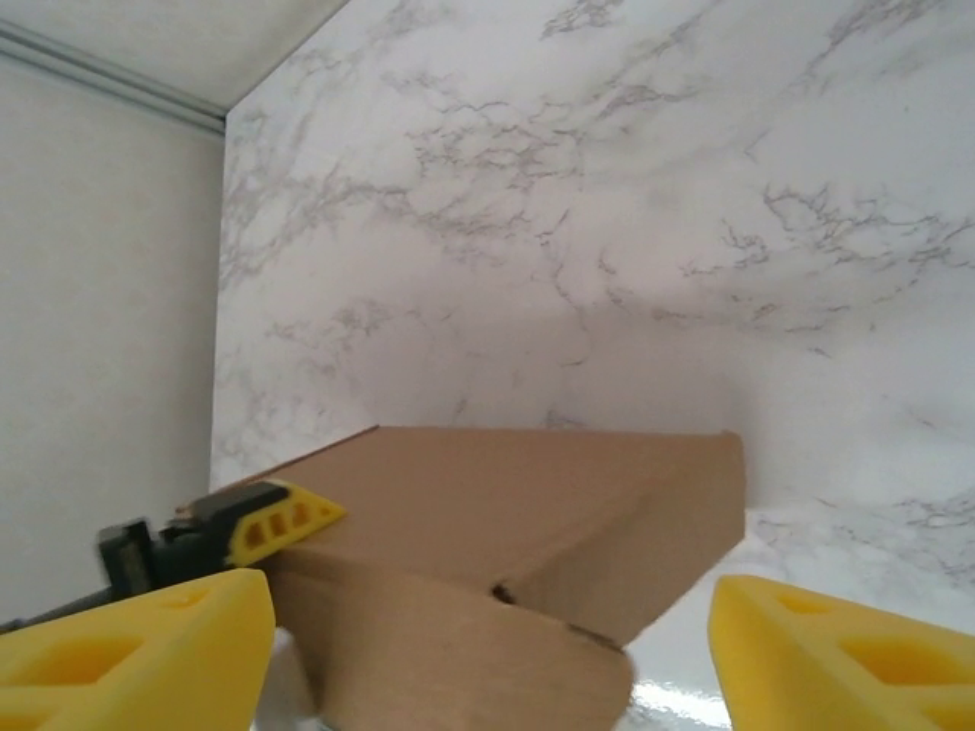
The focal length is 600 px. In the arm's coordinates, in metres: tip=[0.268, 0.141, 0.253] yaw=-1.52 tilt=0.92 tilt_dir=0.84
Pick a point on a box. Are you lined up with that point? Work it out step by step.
Box: pixel (489, 571)
Where the gripper would land if lowered vertically: (864, 515)
Gap right in the picture ≈ -0.057 m
Gap up in the picture ≈ -0.009 m
Picture right, in the arm's axes = (cos(yaw), sin(yaw)) = (cos(-1.52), sin(-1.52)) = (0.051, -0.999)
Picture up, in the arm's axes = (-sin(yaw), cos(yaw)) = (0.999, 0.051)
Move = gap right × picture right + gap up × picture up = -0.057 × (0.051, -0.999) + (-0.009) × (0.999, 0.051) = (-0.012, 0.056) m
New position = tip + move = (0.268, 0.141) + (-0.012, 0.056) = (0.256, 0.197) m
Distance to move = √((-0.012)² + 0.056²) = 0.057 m
Lined up (within 0.02 m)? 0.057 ≥ 0.02, so no
